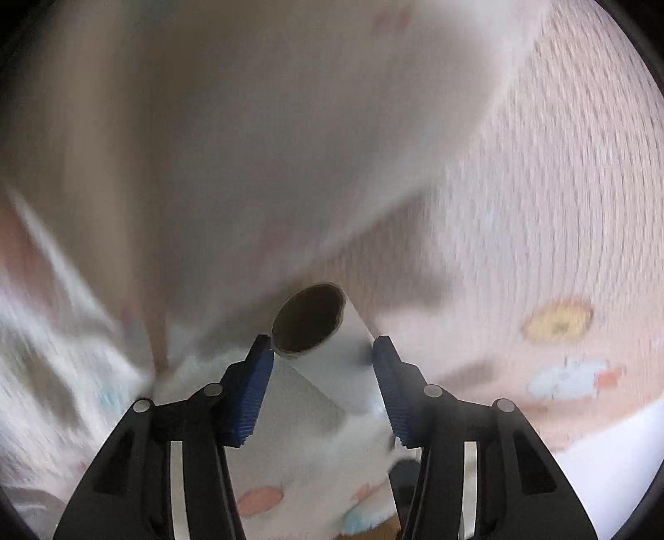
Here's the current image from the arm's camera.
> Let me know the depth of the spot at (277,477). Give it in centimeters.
16.6
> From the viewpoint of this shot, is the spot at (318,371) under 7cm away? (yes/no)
No
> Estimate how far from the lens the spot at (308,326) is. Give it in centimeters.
11.4
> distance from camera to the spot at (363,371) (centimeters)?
11.6
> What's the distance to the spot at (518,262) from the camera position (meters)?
0.104
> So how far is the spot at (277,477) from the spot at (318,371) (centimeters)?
14.8
